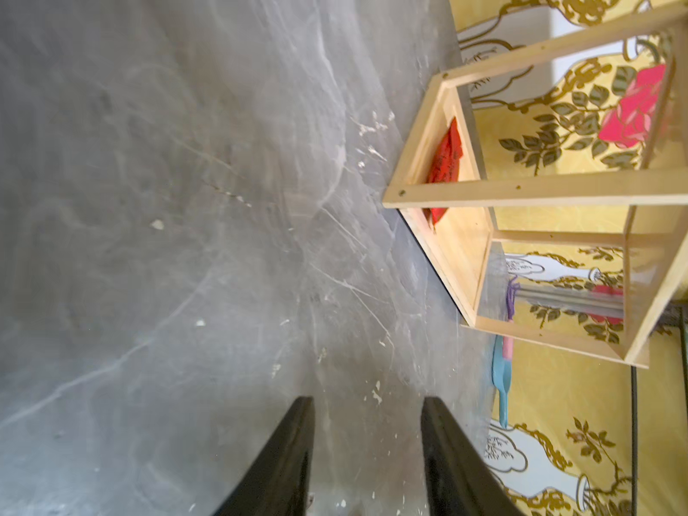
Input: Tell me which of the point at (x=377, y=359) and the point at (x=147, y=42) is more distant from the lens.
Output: the point at (x=377, y=359)
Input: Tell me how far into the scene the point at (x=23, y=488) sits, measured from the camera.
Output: 11.5 cm
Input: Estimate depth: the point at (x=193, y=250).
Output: 15.0 cm
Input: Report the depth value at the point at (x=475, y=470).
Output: 6.3 cm
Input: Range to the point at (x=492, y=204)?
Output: 20.9 cm
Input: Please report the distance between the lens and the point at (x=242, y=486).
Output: 6.3 cm
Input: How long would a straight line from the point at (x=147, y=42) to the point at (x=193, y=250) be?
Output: 8.7 cm
